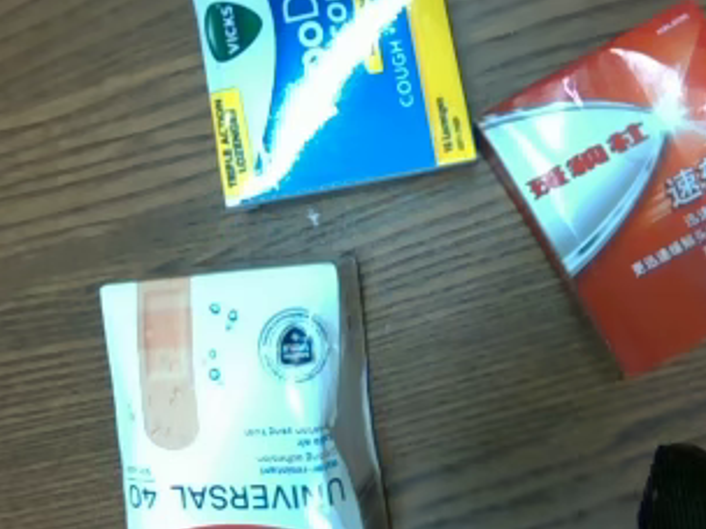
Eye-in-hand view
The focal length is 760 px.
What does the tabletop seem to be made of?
Wood, or a wood-look surface.

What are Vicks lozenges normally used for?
Soothing coughs and sore throats.

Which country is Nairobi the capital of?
Nairobi is the capital of Kenya.

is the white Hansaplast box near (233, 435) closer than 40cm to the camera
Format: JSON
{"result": true}

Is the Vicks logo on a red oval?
No, it's on a green shape.

